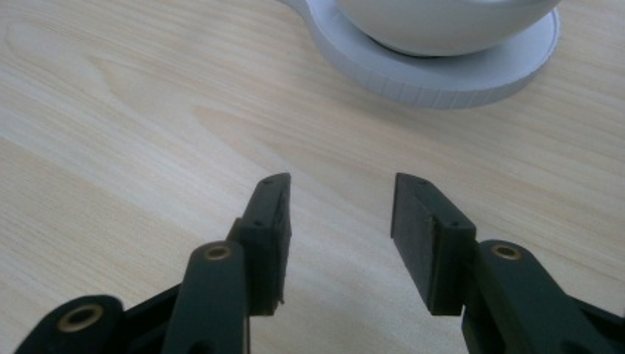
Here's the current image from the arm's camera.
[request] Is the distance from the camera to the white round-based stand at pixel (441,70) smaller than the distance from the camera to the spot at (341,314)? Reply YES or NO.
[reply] NO.
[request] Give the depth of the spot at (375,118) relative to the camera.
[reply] ~18.4 cm.
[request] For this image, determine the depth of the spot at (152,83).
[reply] ~19.3 cm.
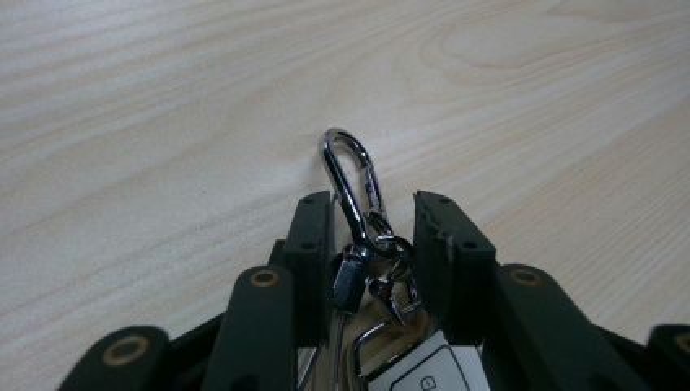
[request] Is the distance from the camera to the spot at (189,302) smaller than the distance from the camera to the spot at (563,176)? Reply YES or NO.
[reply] YES.
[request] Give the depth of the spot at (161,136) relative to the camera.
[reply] ~11.1 cm.
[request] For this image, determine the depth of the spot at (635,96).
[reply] ~16.2 cm.
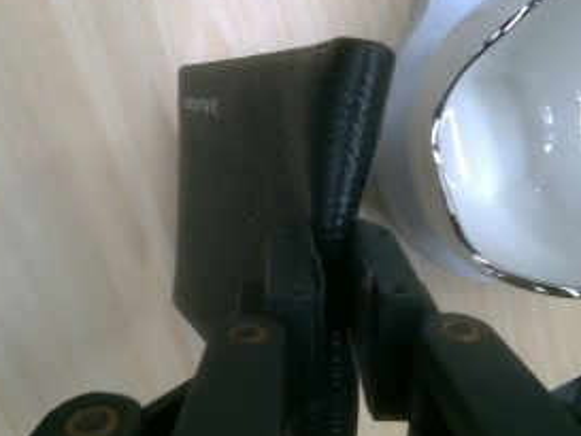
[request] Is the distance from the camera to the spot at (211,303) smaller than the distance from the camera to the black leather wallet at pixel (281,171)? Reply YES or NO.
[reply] NO.
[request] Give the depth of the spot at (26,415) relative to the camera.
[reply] ~23.0 cm.
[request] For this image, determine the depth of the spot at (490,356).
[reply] ~6.3 cm.
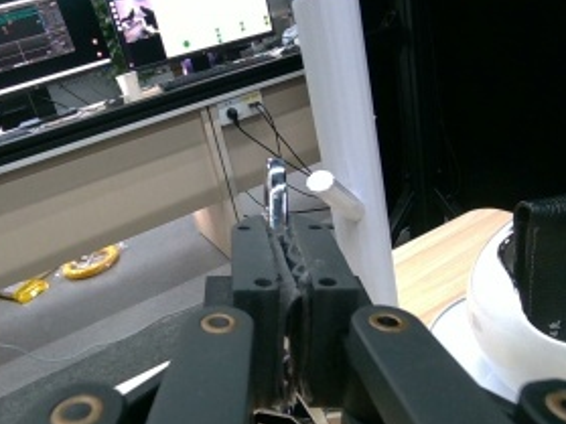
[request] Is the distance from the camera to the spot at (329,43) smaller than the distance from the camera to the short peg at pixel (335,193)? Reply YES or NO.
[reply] NO.
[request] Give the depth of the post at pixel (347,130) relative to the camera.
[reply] ~15.3 cm.
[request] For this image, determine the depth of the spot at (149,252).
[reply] ~232.1 cm.
